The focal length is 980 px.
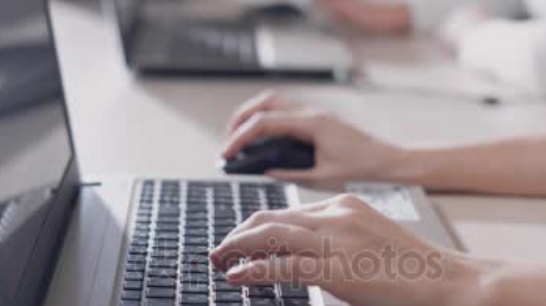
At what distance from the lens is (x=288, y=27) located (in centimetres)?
164

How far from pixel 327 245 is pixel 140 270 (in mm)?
143

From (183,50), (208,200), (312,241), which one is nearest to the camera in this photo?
(312,241)

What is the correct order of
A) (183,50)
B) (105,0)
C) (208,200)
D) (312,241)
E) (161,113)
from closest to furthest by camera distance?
1. (312,241)
2. (208,200)
3. (161,113)
4. (183,50)
5. (105,0)

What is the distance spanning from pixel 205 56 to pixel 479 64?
41 centimetres

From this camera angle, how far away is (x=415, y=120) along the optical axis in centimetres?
118

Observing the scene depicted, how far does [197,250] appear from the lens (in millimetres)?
734

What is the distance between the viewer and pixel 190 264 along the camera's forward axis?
0.71m

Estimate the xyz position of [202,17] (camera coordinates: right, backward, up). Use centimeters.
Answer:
(-12, -168, 23)

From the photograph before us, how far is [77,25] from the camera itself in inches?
62.5

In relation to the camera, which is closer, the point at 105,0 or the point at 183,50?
the point at 183,50

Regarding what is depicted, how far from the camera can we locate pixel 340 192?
92cm

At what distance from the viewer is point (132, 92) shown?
4.09ft

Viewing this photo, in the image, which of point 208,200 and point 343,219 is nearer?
point 343,219

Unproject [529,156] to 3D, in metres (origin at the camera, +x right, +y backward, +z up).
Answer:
(0.26, -0.97, 0.00)

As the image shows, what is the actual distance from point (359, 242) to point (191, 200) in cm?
23

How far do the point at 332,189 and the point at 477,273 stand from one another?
0.28m

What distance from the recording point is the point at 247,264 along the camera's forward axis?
632 millimetres

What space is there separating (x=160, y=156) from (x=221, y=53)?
0.43 m

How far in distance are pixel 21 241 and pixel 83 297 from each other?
0.06 metres

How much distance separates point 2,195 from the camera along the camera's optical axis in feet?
1.99

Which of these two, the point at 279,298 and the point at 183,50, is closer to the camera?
the point at 279,298

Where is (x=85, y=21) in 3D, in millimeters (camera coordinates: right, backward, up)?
(-311, -1626, 219)
